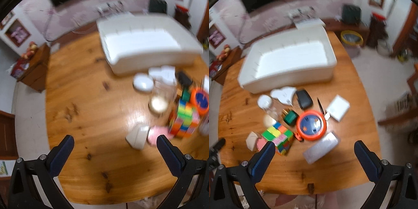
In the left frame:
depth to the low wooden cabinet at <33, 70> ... 92 centimeters
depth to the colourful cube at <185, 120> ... 13 centimeters
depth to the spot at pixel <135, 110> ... 22 centimeters
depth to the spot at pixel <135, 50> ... 27 centimeters
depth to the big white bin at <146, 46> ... 27 centimeters
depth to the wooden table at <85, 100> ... 27 centimeters
